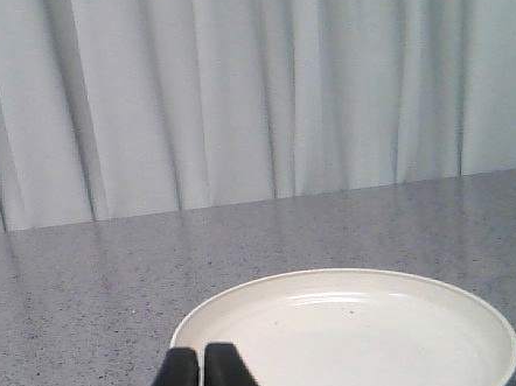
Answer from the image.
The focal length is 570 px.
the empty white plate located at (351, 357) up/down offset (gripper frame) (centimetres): down 12.7
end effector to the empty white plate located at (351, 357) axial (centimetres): 20.3
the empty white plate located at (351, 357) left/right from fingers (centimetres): right 10.1
